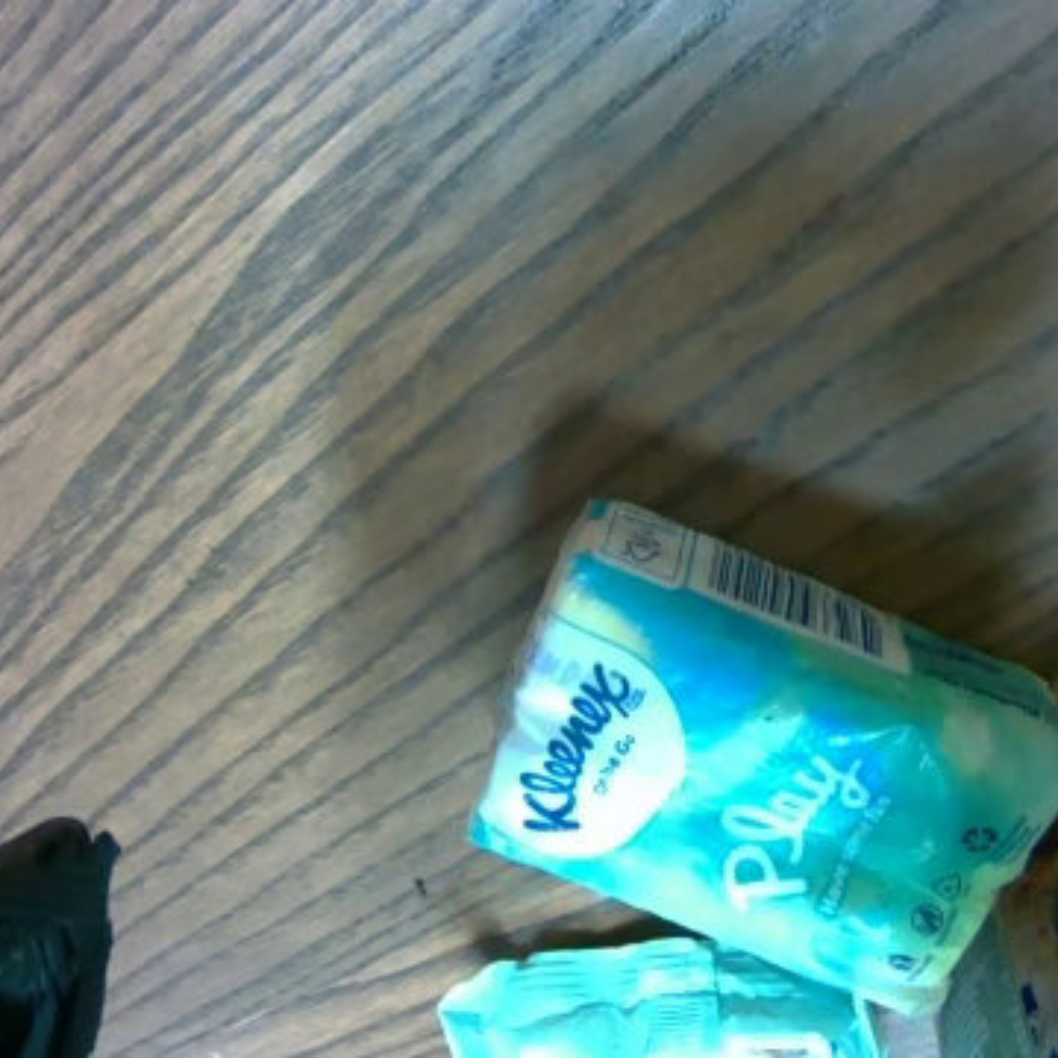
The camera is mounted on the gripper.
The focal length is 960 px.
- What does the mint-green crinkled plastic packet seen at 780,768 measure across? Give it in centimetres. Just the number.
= 5.3
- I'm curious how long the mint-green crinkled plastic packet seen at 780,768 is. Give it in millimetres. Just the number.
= 74
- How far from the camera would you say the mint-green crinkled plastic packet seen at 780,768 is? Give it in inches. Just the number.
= 5.0
